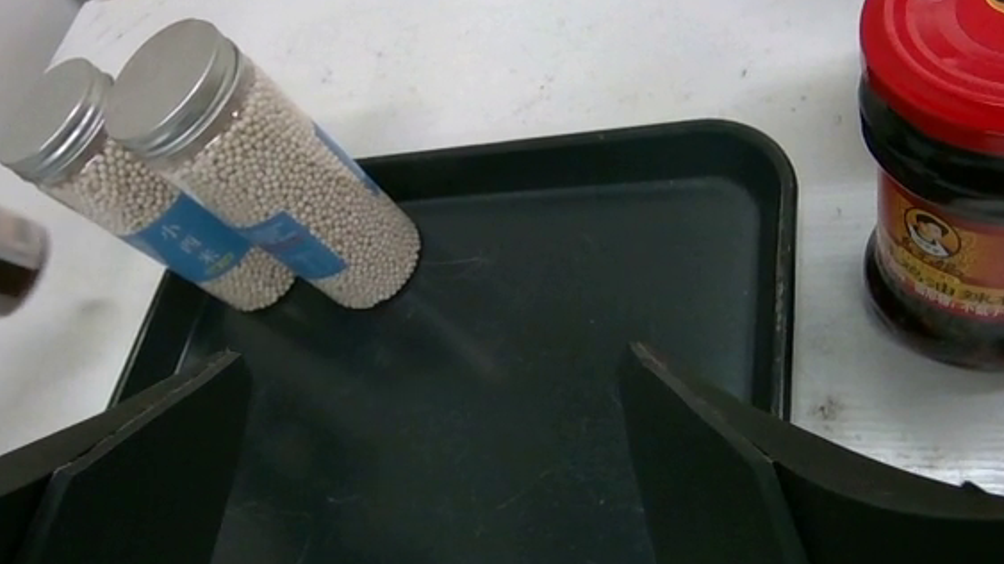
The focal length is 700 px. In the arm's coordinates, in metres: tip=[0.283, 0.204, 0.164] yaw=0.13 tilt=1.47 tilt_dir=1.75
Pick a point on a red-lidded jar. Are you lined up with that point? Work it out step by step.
Red-lidded jar: at (942, 16)
Spot straight below the gripper: (631, 518)
Offset right in the image ≈ 0.115 m
Offset up in the image ≈ 0.055 m
Image right, in the arm's axes = (cos(yaw), sin(yaw)) = (cos(0.13), sin(0.13)) = (0.992, 0.130)
Image up, in the arm's axes = (-sin(yaw), cos(yaw)) = (-0.130, 0.992)
Move = offset right × image right + offset up × image up = 0.115 × (0.992, 0.130) + 0.055 × (-0.130, 0.992) = (0.107, 0.070) m
Goal = tip + move = (0.283, 0.204) + (0.107, 0.070) = (0.390, 0.274) m
Distance to move = √(0.107² + 0.070²) = 0.128 m
Lined up (within 0.02 m)? 0.128 ≥ 0.02, so no
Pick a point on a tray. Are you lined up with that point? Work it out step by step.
Tray: at (436, 532)
Spot straight below the gripper: (631, 518)
Offset right in the image ≈ -0.081 m
Offset up in the image ≈ 0.004 m
Image right, in the arm's axes = (cos(yaw), sin(yaw)) = (cos(0.13), sin(0.13)) = (0.992, 0.130)
Image up, in the arm's axes = (-sin(yaw), cos(yaw)) = (-0.130, 0.992)
Move = offset right × image right + offset up × image up = -0.081 × (0.992, 0.130) + 0.004 × (-0.130, 0.992) = (-0.081, -0.007) m
Goal = tip + move = (0.283, 0.204) + (-0.081, -0.007) = (0.202, 0.197) m
Distance to move = √((-0.081)² + (-0.007)²) = 0.081 m
Lined up (within 0.02 m)? 0.081 ≥ 0.02, so no
